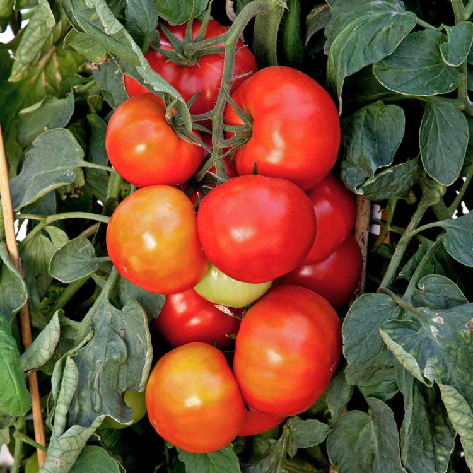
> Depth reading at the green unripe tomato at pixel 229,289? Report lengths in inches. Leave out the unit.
20.3
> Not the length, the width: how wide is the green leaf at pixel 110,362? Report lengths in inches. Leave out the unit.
1.9
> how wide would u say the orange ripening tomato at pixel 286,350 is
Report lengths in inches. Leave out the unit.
2.5
